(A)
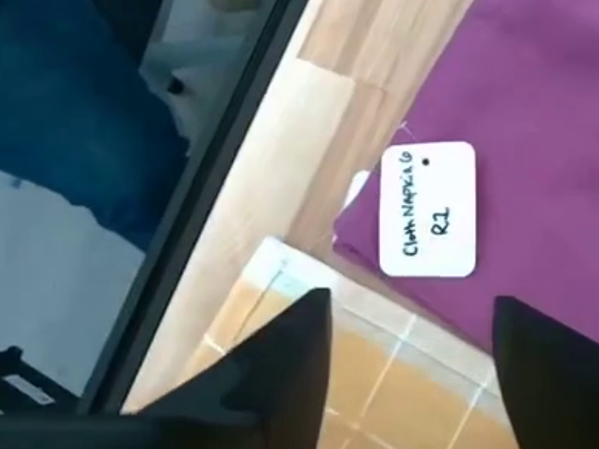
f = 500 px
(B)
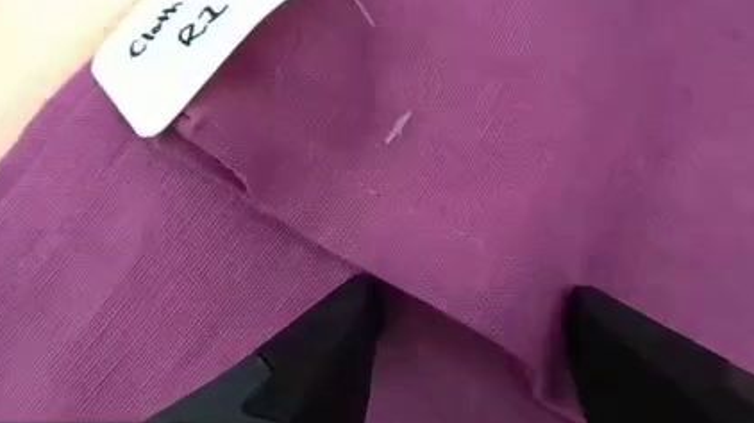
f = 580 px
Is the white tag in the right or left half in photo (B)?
Left.
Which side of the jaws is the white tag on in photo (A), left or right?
Right.
